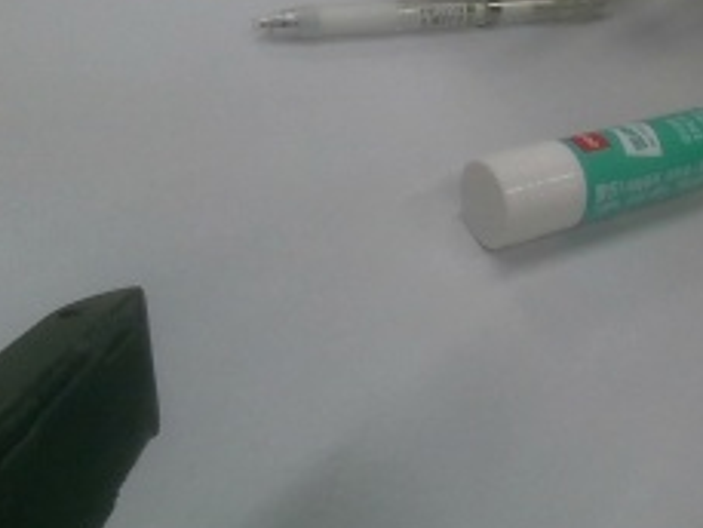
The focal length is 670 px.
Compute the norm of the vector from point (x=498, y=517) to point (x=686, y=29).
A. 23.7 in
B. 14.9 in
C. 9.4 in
C
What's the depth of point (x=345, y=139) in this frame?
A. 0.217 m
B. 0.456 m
A
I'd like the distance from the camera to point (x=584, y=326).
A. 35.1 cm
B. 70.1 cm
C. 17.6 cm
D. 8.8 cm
C
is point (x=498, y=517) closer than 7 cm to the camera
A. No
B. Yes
A
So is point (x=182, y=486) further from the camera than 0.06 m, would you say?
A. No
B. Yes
B
